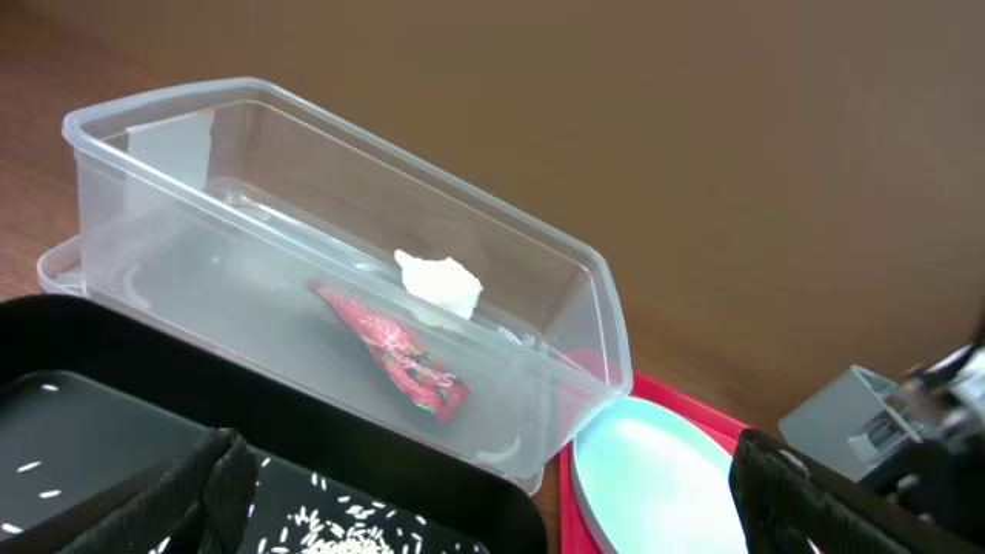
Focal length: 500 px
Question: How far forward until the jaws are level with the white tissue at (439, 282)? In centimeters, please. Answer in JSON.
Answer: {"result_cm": 26.6}

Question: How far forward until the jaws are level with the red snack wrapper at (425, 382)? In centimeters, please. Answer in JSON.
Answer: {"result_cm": 15.6}

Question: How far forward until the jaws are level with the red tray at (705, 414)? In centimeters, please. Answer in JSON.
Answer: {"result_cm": 30.0}

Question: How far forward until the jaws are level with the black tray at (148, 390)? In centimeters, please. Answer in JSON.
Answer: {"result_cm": 12.4}

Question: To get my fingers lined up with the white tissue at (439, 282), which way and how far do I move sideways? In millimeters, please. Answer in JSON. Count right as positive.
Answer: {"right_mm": -41}

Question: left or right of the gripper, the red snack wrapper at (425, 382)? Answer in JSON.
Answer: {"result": "left"}

